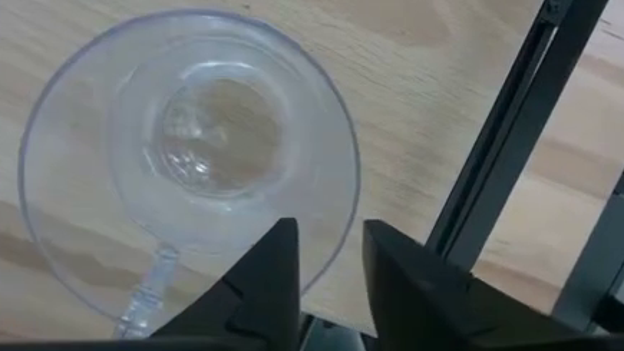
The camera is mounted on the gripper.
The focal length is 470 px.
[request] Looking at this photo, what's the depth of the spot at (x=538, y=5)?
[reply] 7.3 in
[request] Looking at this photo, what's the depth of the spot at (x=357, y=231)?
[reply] 7.9 in
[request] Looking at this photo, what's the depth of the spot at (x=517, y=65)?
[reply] 7.4 in
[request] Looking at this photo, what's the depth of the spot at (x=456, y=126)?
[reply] 7.6 in
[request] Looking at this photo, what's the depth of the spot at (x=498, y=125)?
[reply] 7.4 in
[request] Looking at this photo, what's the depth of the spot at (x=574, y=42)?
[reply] 6.1 in
